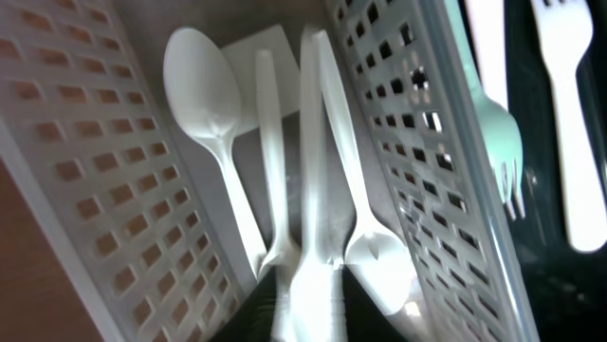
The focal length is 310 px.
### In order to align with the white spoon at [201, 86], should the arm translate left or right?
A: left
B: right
A

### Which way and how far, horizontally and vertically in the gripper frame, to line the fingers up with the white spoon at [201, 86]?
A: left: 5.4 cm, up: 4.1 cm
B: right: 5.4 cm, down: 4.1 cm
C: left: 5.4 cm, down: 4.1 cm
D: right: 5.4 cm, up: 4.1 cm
A

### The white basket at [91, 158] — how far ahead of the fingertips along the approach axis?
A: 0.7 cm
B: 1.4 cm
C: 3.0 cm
C

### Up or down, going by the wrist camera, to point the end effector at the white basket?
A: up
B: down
A

